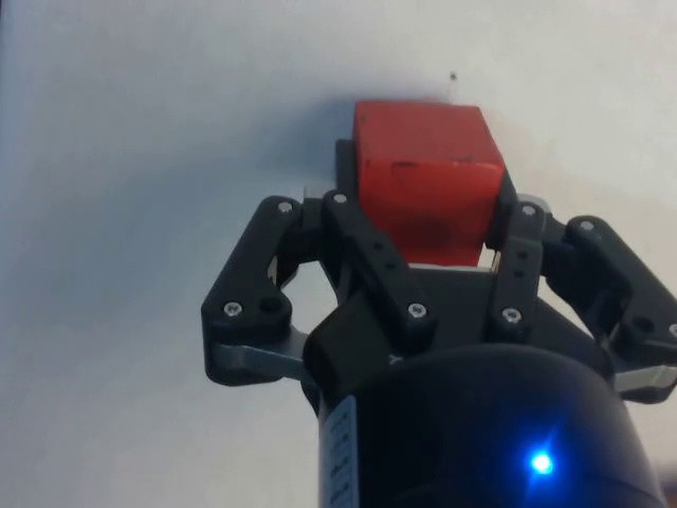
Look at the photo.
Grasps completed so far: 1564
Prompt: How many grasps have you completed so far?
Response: You have completed 1564 grasps so far.

Prompt: For this image, determine the depth of the surface at column 130, row 322.
Response: 34 centimetres

Prompt: Which one is more in the foreground, the surface at column 497, row 178 or the surface at column 535, row 372?
Response: the surface at column 535, row 372

Prompt: The cube at column 427, row 176 is how far from the camera?
Response: 20 centimetres

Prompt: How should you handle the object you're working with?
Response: Keep a steady, even grip on its opposite sides so that it doesn't twist or slip.

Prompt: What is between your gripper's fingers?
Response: A red cube

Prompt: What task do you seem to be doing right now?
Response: Picking up or placing a block

